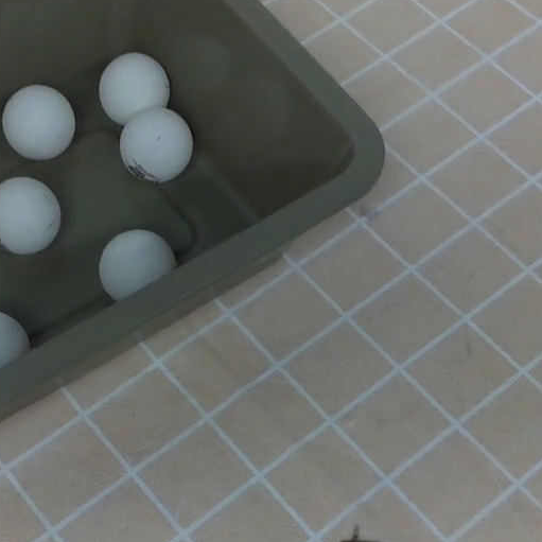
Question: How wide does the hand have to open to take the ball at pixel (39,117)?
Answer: 4.0cm

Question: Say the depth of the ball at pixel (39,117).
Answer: 51.8cm

